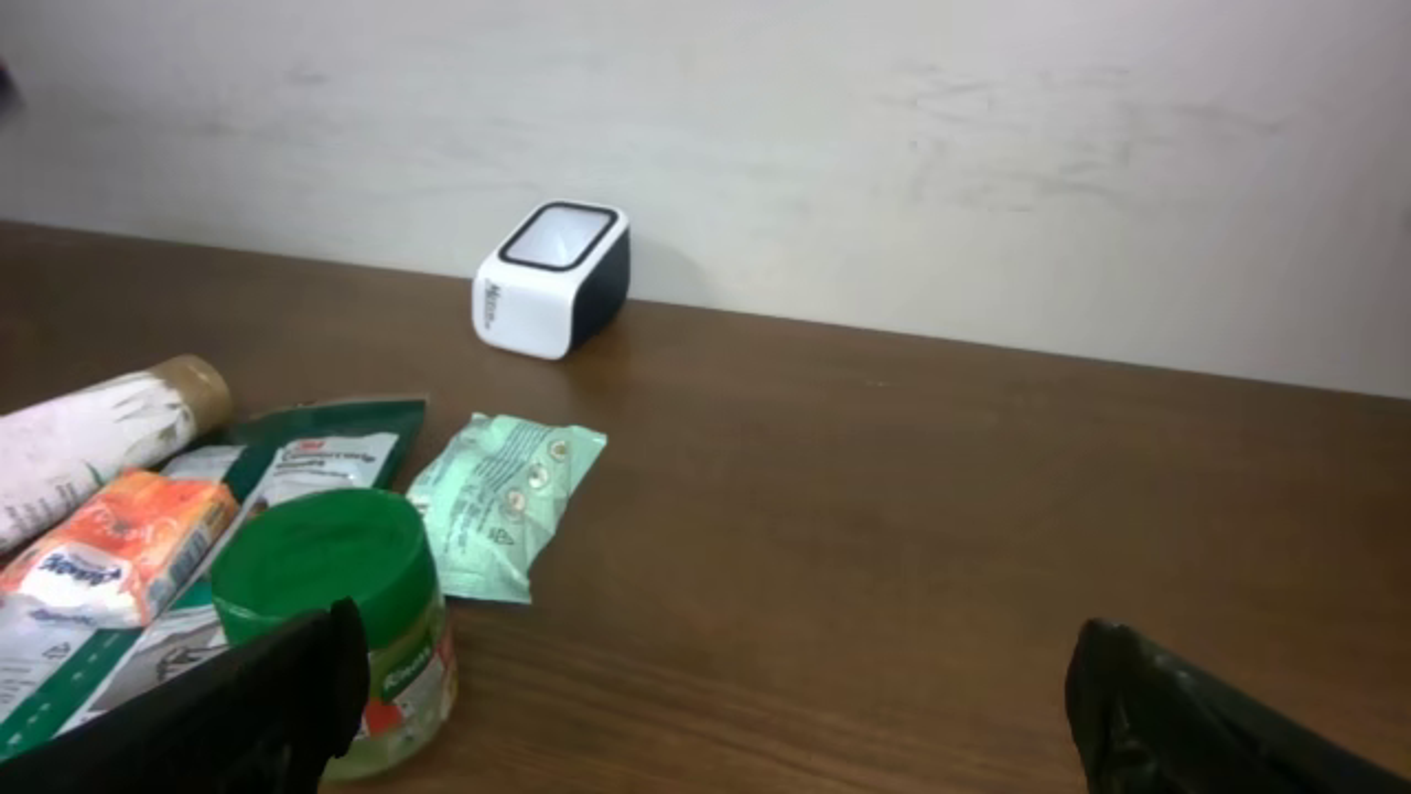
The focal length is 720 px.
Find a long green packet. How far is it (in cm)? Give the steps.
Position in the image: (492, 492)
Edges: (427, 467), (554, 528)
Size in the image = √((554 − 427)² + (528 − 467)²) = 141 px
Actual size ≈ 6.8 cm
Depth = focal length × actual size ÷ size in the image = 720 × 6.8 ÷ 141 = 34.7 cm
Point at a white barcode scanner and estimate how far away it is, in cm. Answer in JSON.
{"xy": [552, 283], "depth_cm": 52.4}
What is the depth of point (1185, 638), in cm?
32.7
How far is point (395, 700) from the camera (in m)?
0.238
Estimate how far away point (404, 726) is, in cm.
24.7
